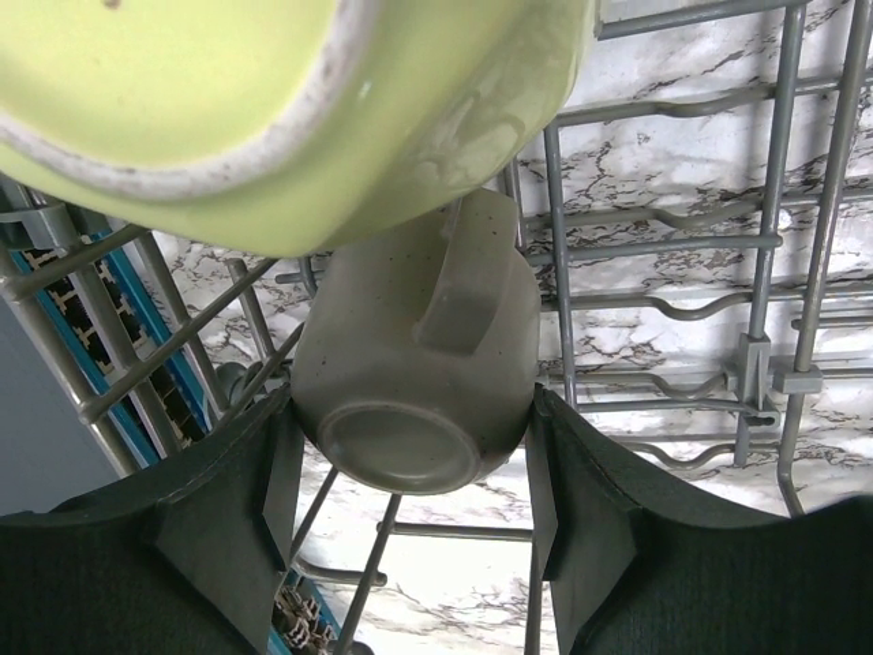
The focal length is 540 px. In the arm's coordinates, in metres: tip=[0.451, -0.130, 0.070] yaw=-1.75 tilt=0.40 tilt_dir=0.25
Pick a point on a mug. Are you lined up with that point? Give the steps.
Mug: pixel (413, 369)
Spot straight below the gripper: (416, 401)
Gap right in the picture ~ 0.005 m
Gap up in the picture ~ 0.025 m
Picture right, in the arm's axes = (cos(yaw), sin(yaw)) = (cos(-1.75), sin(-1.75)) = (-0.178, -0.984)
Picture up, in the arm's axes = (-sin(yaw), cos(yaw)) = (0.984, -0.178)
Move = gap right * picture right + gap up * picture up = 0.005 * (-0.178, -0.984) + 0.025 * (0.984, -0.178) = (0.024, -0.009) m
New position = tip + move = (0.451, -0.130) + (0.024, -0.009) = (0.475, -0.139) m
Distance to move = sqrt(0.024**2 + (-0.009)**2) = 0.026 m
Lined up (within 0.02 m)? 0.026 >= 0.02, so no
